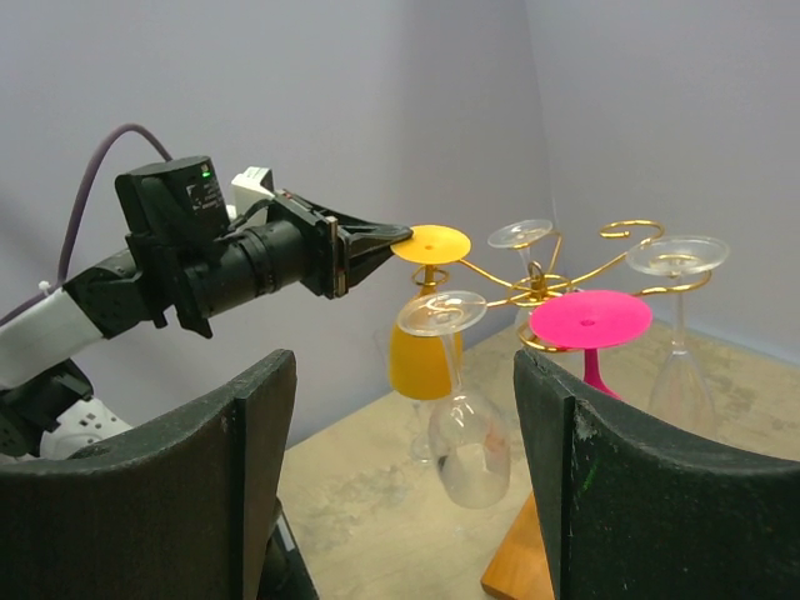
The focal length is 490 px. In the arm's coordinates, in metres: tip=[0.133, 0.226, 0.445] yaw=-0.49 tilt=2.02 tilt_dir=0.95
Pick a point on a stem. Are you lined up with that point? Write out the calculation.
Stem: pixel (448, 340)
Where the gripper would land if lowered straight down: below the image
Gap right in the image ≈ 0.003 m
Gap up in the image ≈ 0.190 m
Image right, in the arm's axes = (cos(yaw), sin(yaw)) = (cos(-0.49), sin(-0.49)) = (0.882, -0.471)
Image up, in the arm's axes = (-sin(yaw), cos(yaw)) = (0.471, 0.882)
Move = gap right × image right + gap up × image up = 0.003 × (0.882, -0.471) + 0.190 × (0.471, 0.882) = (0.092, 0.166) m
Goal = tip + move = (0.133, 0.226) + (0.092, 0.166) = (0.225, 0.392) m
Length of the move = √(0.092² + 0.166²) = 0.190 m
Lined up (within 0.02 m)? 0.190 ≥ 0.02, so no
